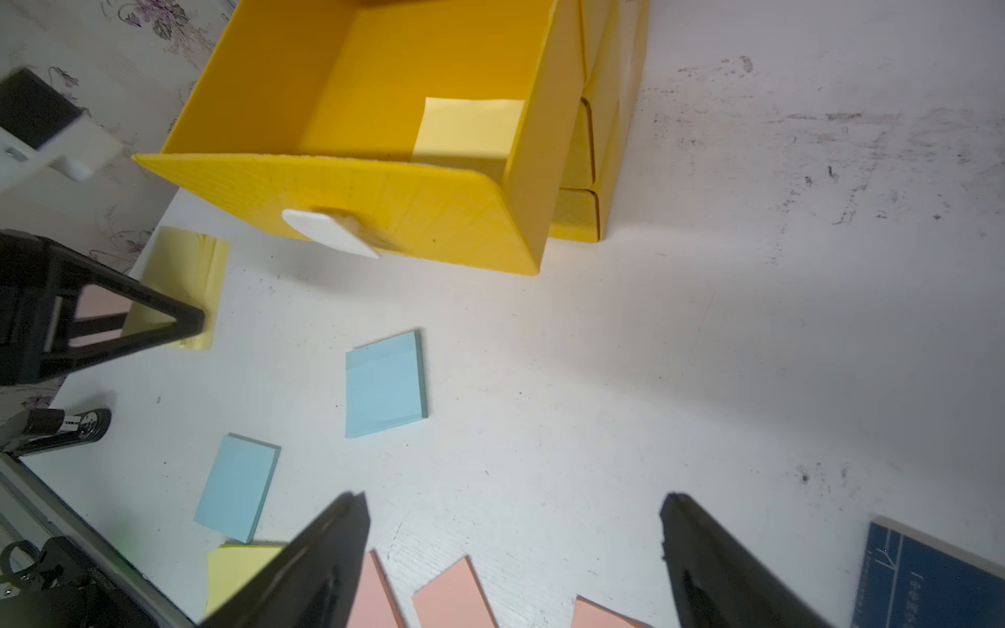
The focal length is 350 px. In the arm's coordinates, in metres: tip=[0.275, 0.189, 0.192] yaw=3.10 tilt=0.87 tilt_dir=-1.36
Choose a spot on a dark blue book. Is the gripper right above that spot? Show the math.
Dark blue book: at (905, 583)
Where the gripper would land: (577, 478)
Error right in the picture ≈ 0.177 m
Error up in the picture ≈ -0.045 m
Picture right, in the arm's axes = (cos(yaw), sin(yaw)) = (cos(3.10), sin(3.10)) = (-0.999, 0.042)
Picture up, in the arm's axes = (-sin(yaw), cos(yaw)) = (-0.042, -0.999)
Move = error right * picture right + error up * picture up = 0.177 * (-0.999, 0.042) + (-0.045) * (-0.042, -0.999) = (-0.175, 0.052) m
Goal = tip + move = (0.275, 0.189) + (-0.175, 0.052) = (0.100, 0.241) m
Length of the move = sqrt((-0.175)^2 + 0.052^2) = 0.183 m
Lined up (within 0.02 m)? 0.183 >= 0.02, so no
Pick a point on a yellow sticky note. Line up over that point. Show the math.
Yellow sticky note: at (235, 561)
Where the gripper would land: (577, 478)
Error right in the picture ≈ -0.306 m
Error up in the picture ≈ -0.071 m
Picture right, in the arm's axes = (cos(yaw), sin(yaw)) = (cos(3.10), sin(3.10)) = (-0.999, 0.042)
Picture up, in the arm's axes = (-sin(yaw), cos(yaw)) = (-0.042, -0.999)
Move = error right * picture right + error up * picture up = -0.306 * (-0.999, 0.042) + (-0.071) * (-0.042, -0.999) = (0.309, 0.058) m
Goal = tip + move = (0.275, 0.189) + (0.309, 0.058) = (0.584, 0.247) m
Length of the move = sqrt(0.309^2 + 0.058^2) = 0.314 m
Lined up to begin with (within 0.02 m)? 0.314 >= 0.02, so no
